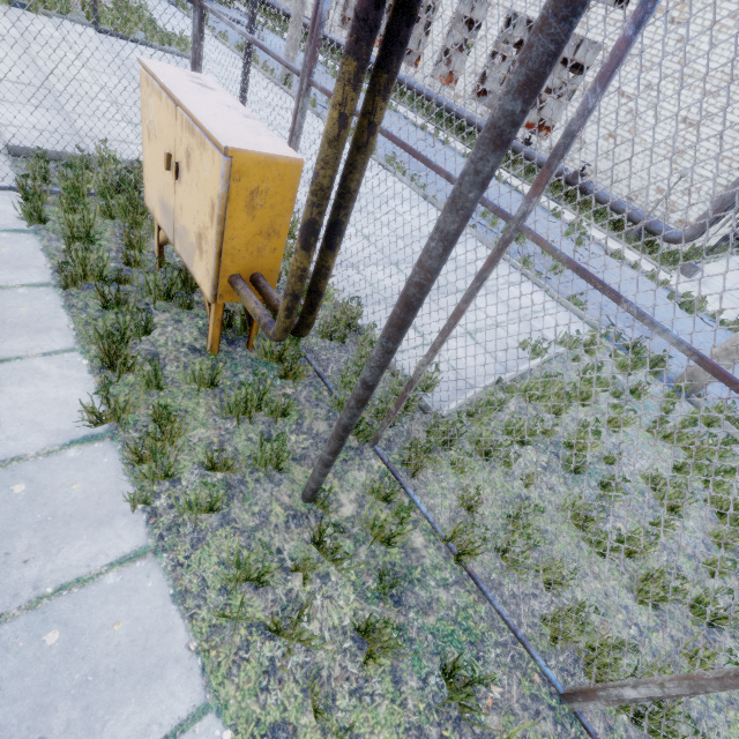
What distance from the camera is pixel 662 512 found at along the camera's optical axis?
4719 millimetres

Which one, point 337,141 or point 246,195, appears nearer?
point 337,141

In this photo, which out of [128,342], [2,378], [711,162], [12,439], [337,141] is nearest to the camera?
[337,141]

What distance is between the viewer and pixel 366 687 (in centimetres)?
240

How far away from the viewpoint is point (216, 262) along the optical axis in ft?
9.93

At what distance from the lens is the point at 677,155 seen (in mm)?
20188

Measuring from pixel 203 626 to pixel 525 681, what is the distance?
236cm

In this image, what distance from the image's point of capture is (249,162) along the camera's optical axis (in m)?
2.62

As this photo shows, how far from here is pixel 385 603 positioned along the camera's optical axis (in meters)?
2.75

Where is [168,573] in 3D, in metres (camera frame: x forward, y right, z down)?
(2.44, -1.33, 1.35)

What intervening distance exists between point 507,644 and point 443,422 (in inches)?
77.4

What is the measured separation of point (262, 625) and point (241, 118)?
374 cm

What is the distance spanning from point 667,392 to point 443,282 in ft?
16.5

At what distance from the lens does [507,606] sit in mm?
3115

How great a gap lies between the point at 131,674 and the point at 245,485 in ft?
4.16

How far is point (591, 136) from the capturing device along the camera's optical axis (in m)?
22.8

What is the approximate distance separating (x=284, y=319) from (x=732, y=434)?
28.9ft

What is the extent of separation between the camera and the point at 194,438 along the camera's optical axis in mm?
3166

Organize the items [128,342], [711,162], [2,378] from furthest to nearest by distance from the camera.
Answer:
[711,162], [128,342], [2,378]

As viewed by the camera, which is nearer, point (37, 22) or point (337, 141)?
point (337, 141)

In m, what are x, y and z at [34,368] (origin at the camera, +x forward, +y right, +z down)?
(3.09, -2.80, 0.00)

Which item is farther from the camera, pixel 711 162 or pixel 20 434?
pixel 711 162

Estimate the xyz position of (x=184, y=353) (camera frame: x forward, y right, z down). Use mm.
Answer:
(3756, -1884, -158)
